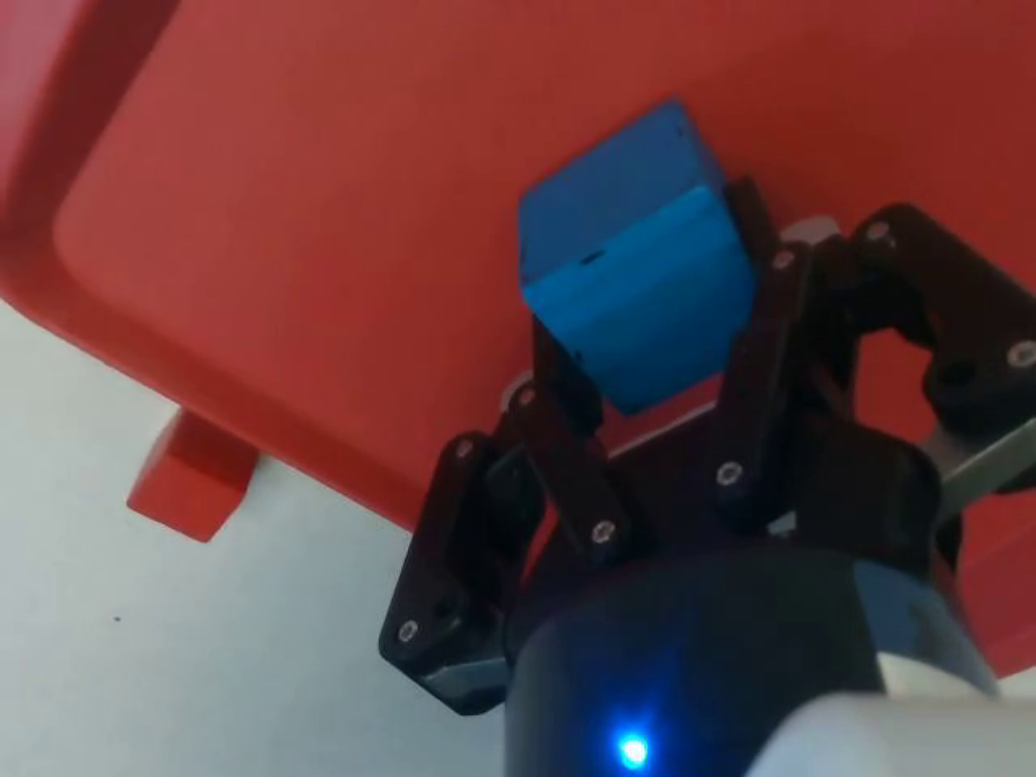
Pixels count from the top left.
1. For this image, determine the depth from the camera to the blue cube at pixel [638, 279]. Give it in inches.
Depth: 8.7 inches.
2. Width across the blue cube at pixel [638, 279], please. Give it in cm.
Somewhere near 4.8 centimeters.
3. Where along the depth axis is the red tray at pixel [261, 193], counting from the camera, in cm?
That's 27.3 centimeters.
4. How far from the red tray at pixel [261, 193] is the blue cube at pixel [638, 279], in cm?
Roughly 11.6 centimeters.
